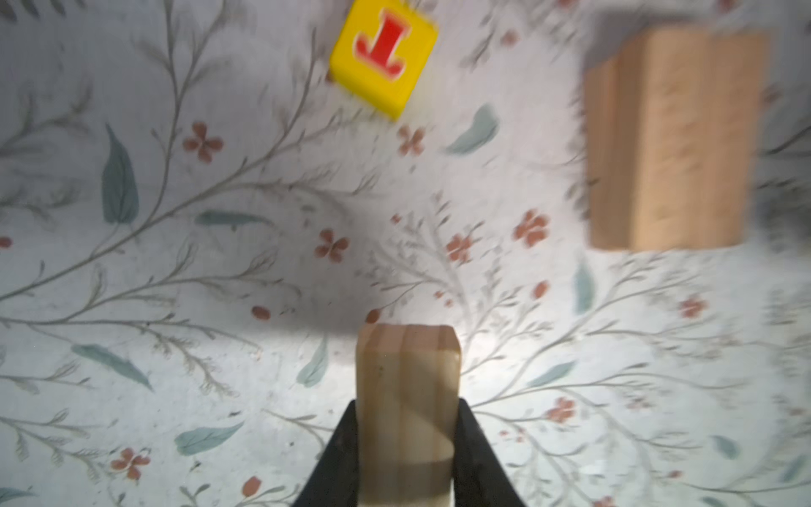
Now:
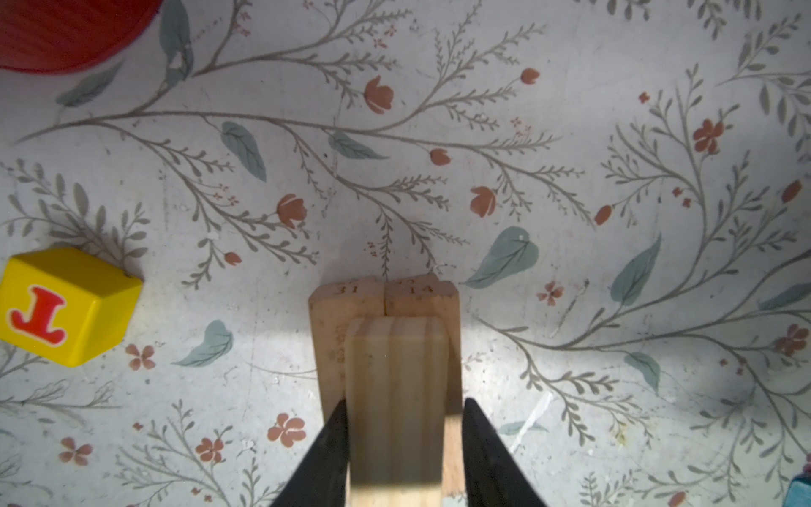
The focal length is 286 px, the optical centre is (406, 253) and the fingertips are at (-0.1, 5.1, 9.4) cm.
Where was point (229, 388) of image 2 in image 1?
[486, 180]
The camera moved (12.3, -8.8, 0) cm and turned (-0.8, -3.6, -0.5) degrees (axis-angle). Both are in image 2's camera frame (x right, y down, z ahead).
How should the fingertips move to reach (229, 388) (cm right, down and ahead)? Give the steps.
In image 1: (486, 180)
Lens distortion: small
Without the rotation = (486, 180) rotated by (0.8, 3.6, 0.5) degrees = (507, 175)
Parallax in x = 507 - 229 = 278 px
Pixels from centre = 507 - 406 = 101 px
Depth = (focal length · move right - pixels from centre · move ahead) / parallax = (286 · 12.3 - 101 · 0) / 278 = (3517.8 - 0) / 278 = 3517.8 / 278 = 12.7 cm
Right of the camera ≈ -7.9 cm
Down from the camera ≈ 5.6 cm
Offset = (right, down, depth) - fingertips = (-7.9, 5.6, 12.7) - (-0.1, 5.1, 9.4) = (-7.8, 0.5, 3.3) cm
If I closed now, would that point be between the fingertips? no
